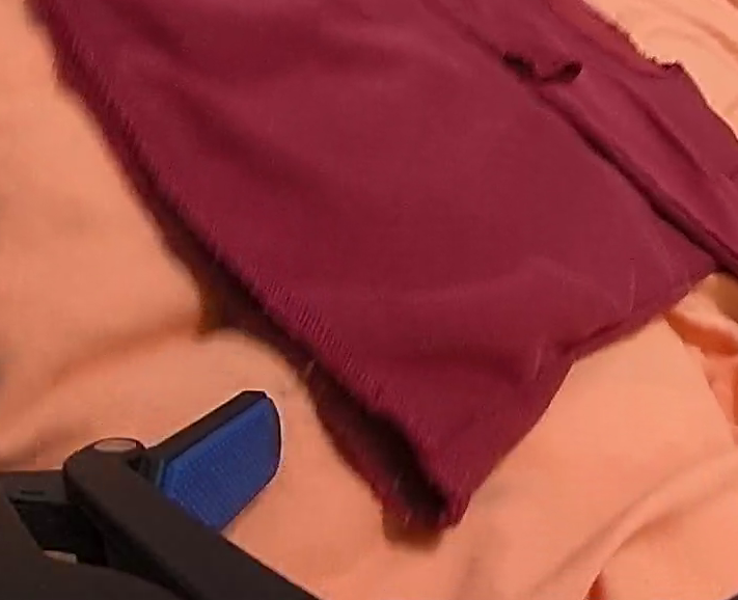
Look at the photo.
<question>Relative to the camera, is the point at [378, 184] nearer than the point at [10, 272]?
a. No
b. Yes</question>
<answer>a</answer>
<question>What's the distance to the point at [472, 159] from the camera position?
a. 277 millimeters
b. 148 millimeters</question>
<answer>a</answer>
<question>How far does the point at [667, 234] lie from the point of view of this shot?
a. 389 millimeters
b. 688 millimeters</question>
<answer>a</answer>
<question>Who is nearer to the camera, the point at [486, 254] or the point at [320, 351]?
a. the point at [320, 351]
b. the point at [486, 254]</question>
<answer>a</answer>
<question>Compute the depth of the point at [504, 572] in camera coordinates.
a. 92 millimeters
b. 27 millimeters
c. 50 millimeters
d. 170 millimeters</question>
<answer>d</answer>
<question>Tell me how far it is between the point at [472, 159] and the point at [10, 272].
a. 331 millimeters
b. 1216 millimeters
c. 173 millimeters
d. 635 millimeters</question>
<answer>c</answer>
